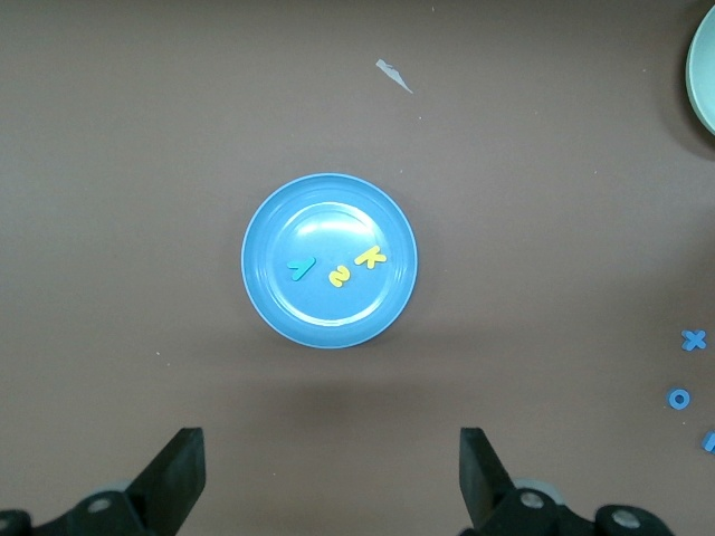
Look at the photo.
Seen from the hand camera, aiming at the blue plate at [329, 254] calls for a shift up.
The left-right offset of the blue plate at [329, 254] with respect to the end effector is 27 mm left.
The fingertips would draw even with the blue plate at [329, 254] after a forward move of 344 mm.
